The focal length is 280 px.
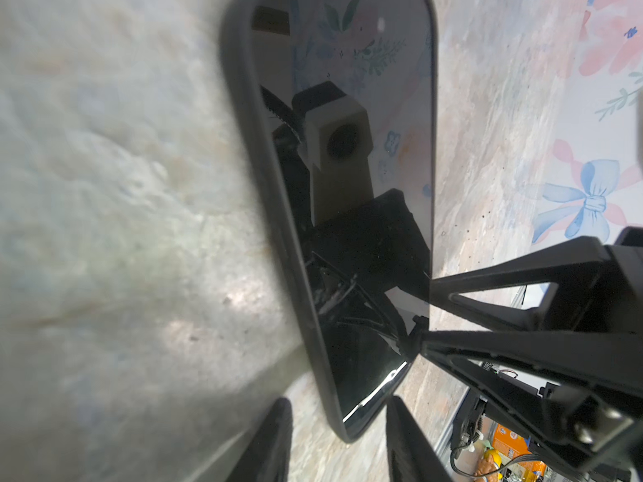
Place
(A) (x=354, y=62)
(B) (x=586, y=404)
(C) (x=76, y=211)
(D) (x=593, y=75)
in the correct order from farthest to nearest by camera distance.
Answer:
(D) (x=593, y=75), (B) (x=586, y=404), (A) (x=354, y=62), (C) (x=76, y=211)

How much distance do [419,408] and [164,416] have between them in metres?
0.20

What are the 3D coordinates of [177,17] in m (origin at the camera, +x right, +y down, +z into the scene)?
(-0.026, -0.038, 0.054)

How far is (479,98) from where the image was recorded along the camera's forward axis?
166 millimetres

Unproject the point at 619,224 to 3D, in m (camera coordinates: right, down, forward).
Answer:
(0.519, -0.027, 0.455)

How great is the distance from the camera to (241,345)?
78 millimetres

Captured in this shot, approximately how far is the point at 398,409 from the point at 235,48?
0.10 metres

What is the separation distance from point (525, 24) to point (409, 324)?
22.5 centimetres

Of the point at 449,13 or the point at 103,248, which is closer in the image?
the point at 103,248

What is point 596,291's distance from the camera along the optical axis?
12.1 cm

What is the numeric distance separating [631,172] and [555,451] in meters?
0.55

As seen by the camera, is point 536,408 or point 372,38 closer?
point 372,38

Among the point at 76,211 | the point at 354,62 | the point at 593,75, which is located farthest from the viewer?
the point at 593,75

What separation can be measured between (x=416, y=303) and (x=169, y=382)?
0.10 meters

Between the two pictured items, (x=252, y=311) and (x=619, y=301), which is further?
(x=619, y=301)

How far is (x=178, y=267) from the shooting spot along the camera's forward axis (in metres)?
0.06

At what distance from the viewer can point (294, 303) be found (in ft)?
0.29

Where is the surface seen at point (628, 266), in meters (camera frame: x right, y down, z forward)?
(0.128, 0.010, 0.109)

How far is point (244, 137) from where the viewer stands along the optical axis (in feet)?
0.22

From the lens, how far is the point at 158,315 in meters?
0.06

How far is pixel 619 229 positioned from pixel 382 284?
60.8 centimetres

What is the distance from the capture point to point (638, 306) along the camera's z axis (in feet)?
0.32

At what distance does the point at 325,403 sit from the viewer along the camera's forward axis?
0.11 m
